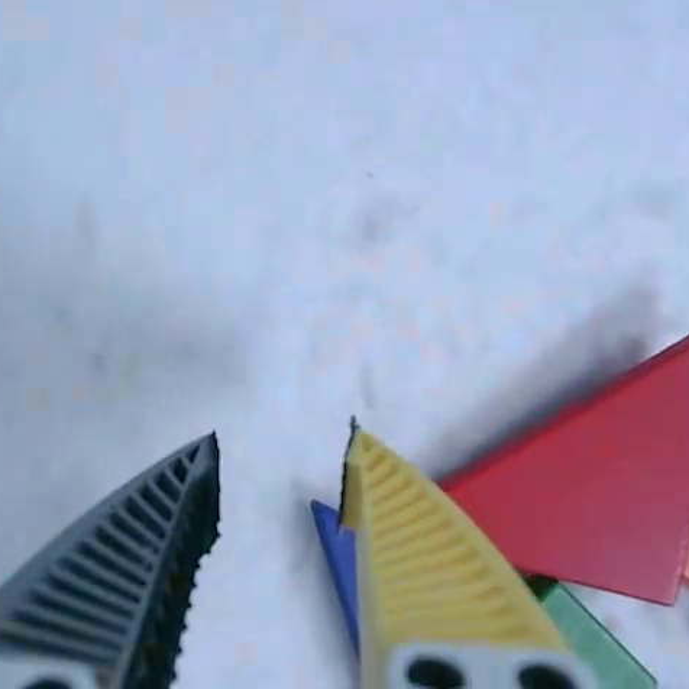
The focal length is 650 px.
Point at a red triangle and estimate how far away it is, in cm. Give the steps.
Pixel: (605, 501)
Edge pixels: (579, 401), (681, 576)
Size in the image = √((681 - 579)² + (576 - 401)²) = 203 px
True size ≈ 4.4 cm
Depth = focal length · true size / size in the image = 650 · 4.4 / 203 = 14.1 cm
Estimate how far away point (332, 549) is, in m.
0.148
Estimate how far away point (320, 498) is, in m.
0.152
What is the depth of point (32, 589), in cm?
8.6
